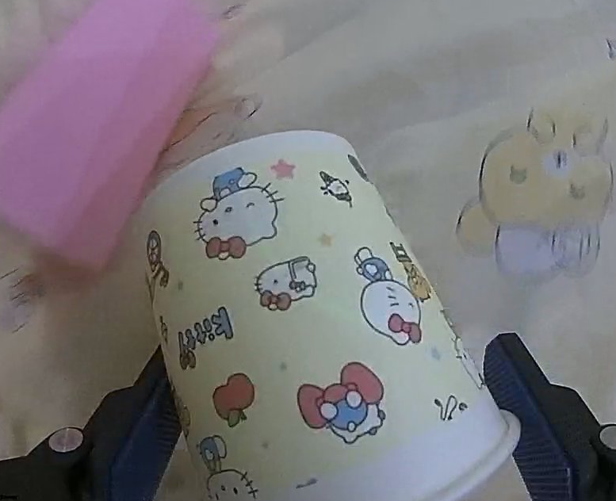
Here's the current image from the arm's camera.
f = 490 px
camera-to-spot at (614, 169) distance (centimeters): 15.0
the spot at (419, 166) vs the spot at (110, 116) farther: spot at (419, 166)
farther target (the spot at (600, 177), the spot at (343, 453)): spot at (600, 177)
distant one of the spot at (455, 198), the spot at (9, 274): spot at (9, 274)
